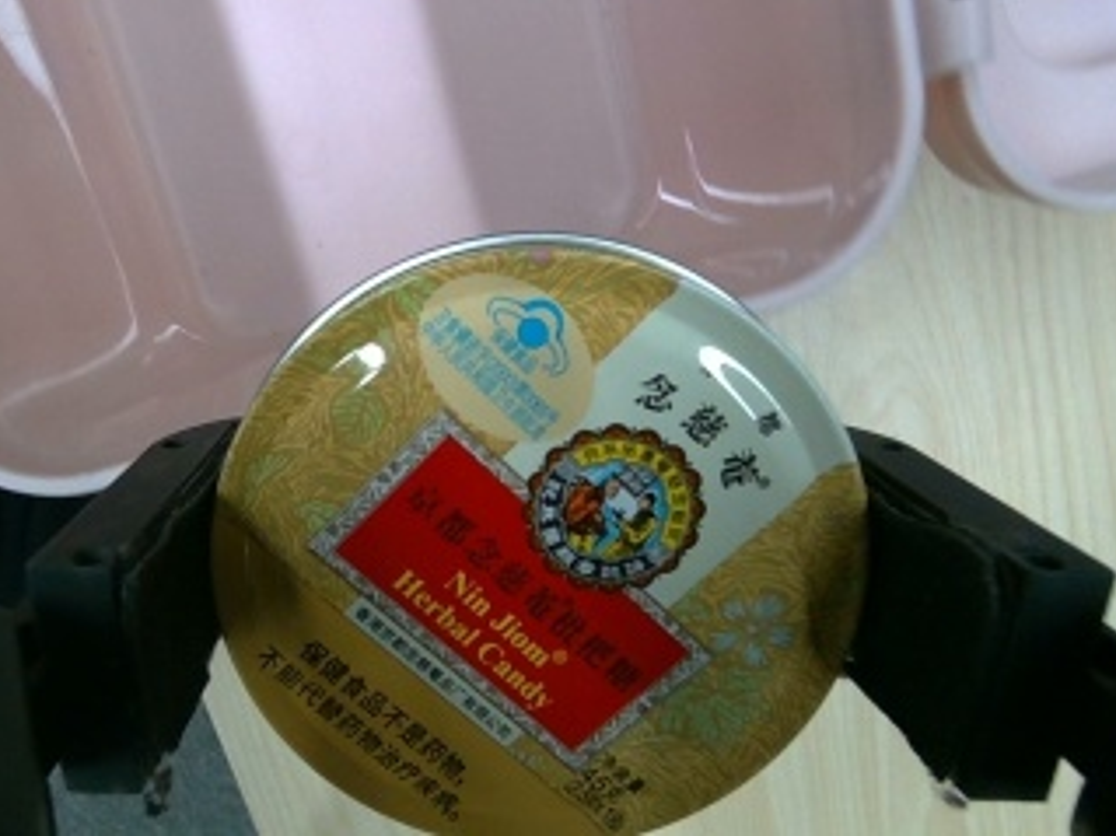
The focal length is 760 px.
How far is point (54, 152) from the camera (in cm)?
22.3
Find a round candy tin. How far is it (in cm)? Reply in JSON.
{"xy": [540, 512], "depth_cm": 7.0}
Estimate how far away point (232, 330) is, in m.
0.234
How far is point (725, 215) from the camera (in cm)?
23.2
